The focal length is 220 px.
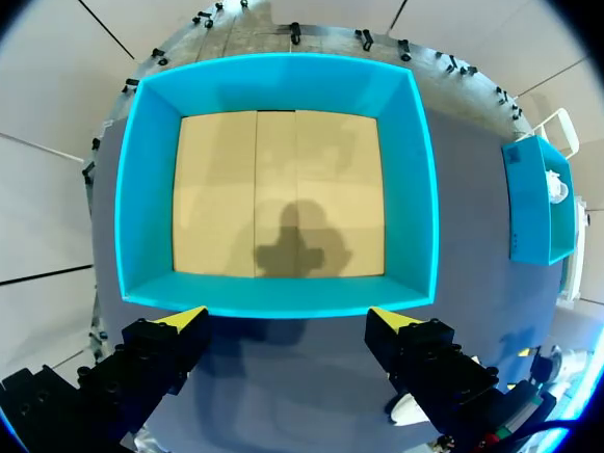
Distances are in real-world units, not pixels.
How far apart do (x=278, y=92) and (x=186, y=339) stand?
329 mm

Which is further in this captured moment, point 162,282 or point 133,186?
point 162,282

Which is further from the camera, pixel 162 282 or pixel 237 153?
pixel 237 153

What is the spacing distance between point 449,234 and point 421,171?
0.211m

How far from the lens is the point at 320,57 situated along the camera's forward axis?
0.208 m

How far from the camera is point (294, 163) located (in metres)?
0.340

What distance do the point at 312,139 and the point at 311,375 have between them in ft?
1.382

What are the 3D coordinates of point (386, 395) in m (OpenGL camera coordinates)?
(0.193, -0.371, -0.354)

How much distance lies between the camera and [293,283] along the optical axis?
0.312m

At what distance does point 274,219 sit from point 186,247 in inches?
6.16

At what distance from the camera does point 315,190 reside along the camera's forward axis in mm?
342

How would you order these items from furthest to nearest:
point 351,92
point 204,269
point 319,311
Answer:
point 204,269 > point 351,92 > point 319,311

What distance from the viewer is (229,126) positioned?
0.333 m

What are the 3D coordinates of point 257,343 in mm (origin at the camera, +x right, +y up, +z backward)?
(-75, -203, -338)

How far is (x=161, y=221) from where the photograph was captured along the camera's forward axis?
29.5 cm

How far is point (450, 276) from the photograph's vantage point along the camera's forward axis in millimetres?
363

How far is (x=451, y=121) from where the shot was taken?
14.43 inches

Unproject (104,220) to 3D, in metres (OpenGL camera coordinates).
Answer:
(-0.408, 0.013, -0.319)

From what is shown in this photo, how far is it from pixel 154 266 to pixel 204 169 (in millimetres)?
175

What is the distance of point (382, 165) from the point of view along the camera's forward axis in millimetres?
348

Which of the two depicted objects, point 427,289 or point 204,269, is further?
point 204,269

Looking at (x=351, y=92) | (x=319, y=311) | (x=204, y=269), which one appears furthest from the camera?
(x=204, y=269)

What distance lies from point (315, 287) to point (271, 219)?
0.123m
